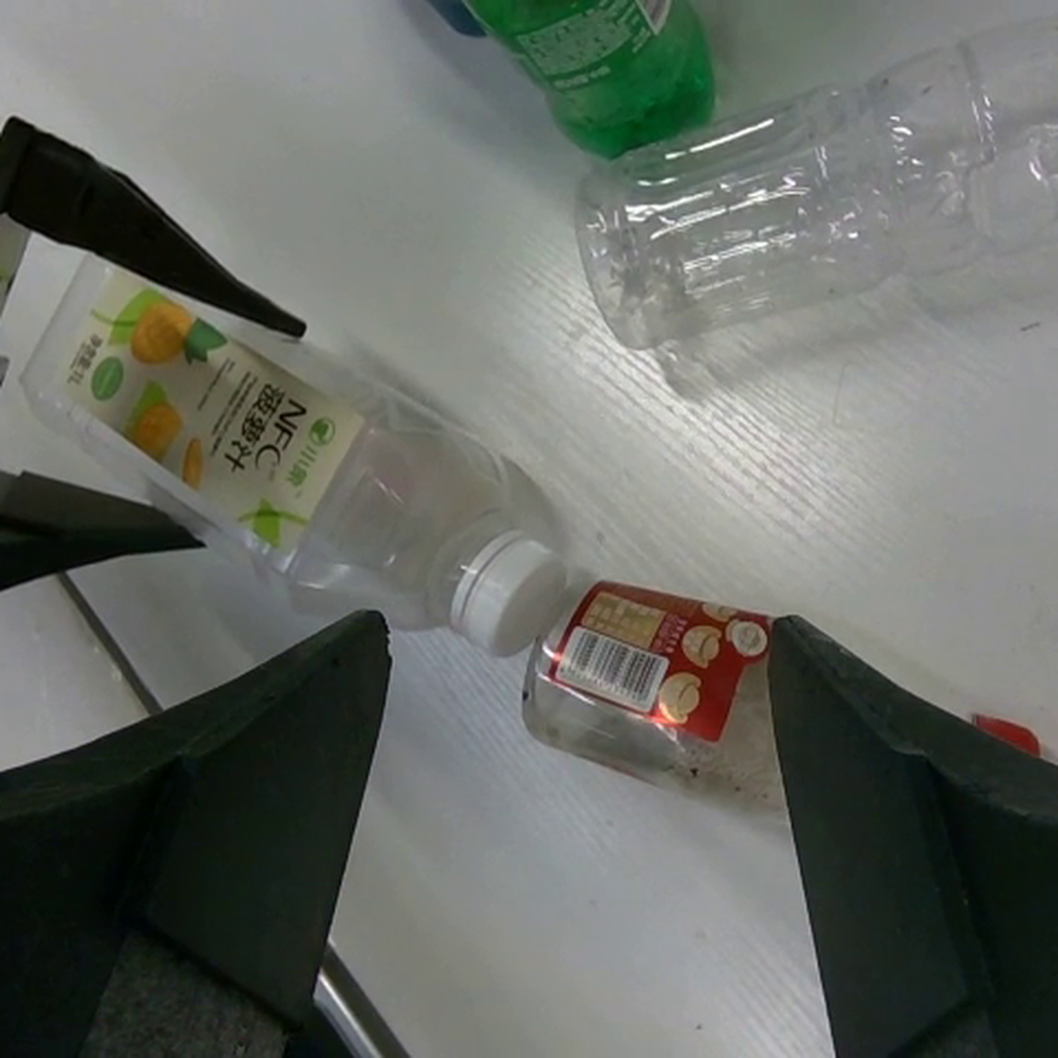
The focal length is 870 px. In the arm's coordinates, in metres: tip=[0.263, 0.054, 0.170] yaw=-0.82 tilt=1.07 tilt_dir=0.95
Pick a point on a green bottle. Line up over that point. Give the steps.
Green bottle: at (624, 76)
Going straight down, the gripper lands at: (732, 646)
Error right in the image ≈ -0.025 m
Error up in the image ≈ 0.181 m
Image right, in the arm's axes = (cos(yaw), sin(yaw)) = (cos(-0.82), sin(-0.82)) = (0.682, -0.731)
Image up, in the arm's axes = (-sin(yaw), cos(yaw)) = (0.731, 0.682)
Move = error right × image right + error up × image up = -0.025 × (0.682, -0.731) + 0.181 × (0.731, 0.682) = (0.115, 0.142) m
Target = tip + move = (0.263, 0.054) + (0.115, 0.142) = (0.378, 0.196) m
Distance to move = √(0.115² + 0.142²) = 0.183 m
Lined up before moving (within 0.02 m)? 0.183 ≥ 0.02, so no
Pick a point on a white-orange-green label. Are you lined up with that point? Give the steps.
White-orange-green label: at (252, 439)
Going straight down, the gripper lands at: (732, 646)
Error right in the image ≈ -0.149 m
Error up in the image ≈ 0.066 m
Image right, in the arm's axes = (cos(yaw), sin(yaw)) = (cos(-0.82), sin(-0.82)) = (0.682, -0.731)
Image up, in the arm's axes = (-sin(yaw), cos(yaw)) = (0.731, 0.682)
Move = error right × image right + error up × image up = -0.149 × (0.682, -0.731) + 0.066 × (0.731, 0.682) = (-0.053, 0.154) m
Target = tip + move = (0.263, 0.054) + (-0.053, 0.154) = (0.210, 0.208) m
Distance to move = √((-0.053)² + 0.154²) = 0.163 m
Lined up (within 0.02 m)? 0.163 ≥ 0.02, so no
